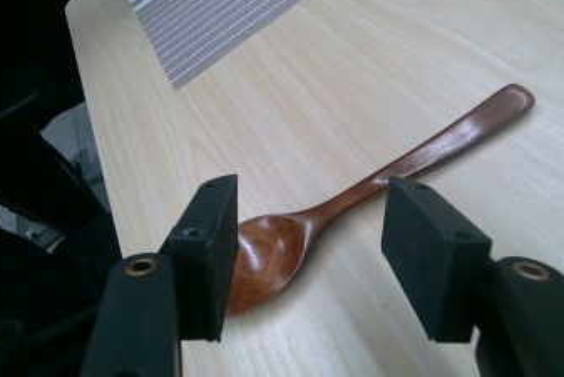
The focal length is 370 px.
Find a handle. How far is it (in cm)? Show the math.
Location: (511, 101)
Edges: (314, 225), (527, 92)
Apparent span = √((527 - 314)² + (225 - 92)²) = 251 px
Actual span ≈ 11.1 cm
Depth = focal length · actual span / apparent span = 370 · 11.1 / 251 = 16.4 cm
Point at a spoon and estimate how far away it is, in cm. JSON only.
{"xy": [276, 237], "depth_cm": 16.7}
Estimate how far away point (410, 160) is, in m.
0.166
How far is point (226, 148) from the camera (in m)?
0.225
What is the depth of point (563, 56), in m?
0.169
